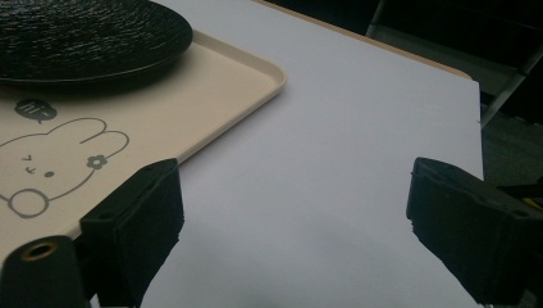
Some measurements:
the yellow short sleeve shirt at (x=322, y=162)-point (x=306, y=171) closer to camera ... no yellow short sleeve shirt in this image
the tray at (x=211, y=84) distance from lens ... 0.263 m
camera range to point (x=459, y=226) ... 0.075 m
